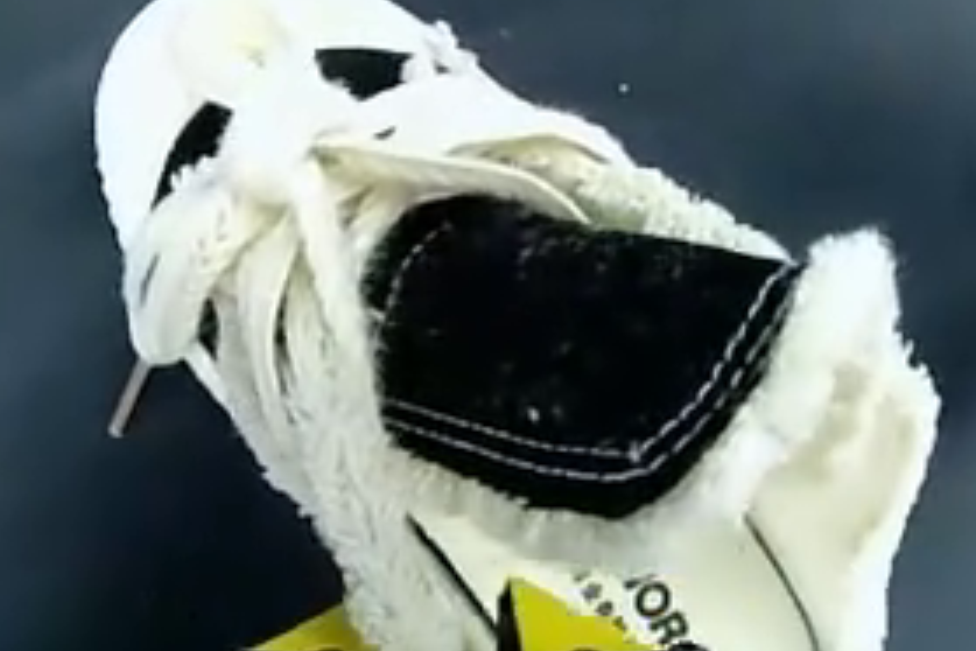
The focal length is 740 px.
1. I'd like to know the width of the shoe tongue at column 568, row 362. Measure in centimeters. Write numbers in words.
three centimetres
